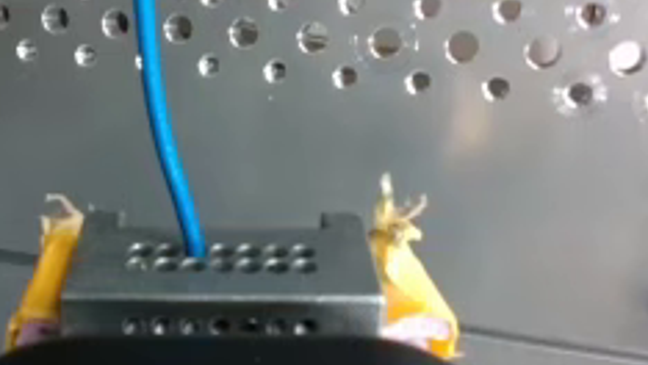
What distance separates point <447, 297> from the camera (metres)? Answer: Approximately 0.248 metres
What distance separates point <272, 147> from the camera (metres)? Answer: Approximately 0.245 metres
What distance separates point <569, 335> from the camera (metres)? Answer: Approximately 0.244 metres
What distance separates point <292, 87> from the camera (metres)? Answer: Approximately 0.240 metres
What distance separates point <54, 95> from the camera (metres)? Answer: Approximately 0.253 metres
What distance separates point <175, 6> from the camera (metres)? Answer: Approximately 0.239 metres
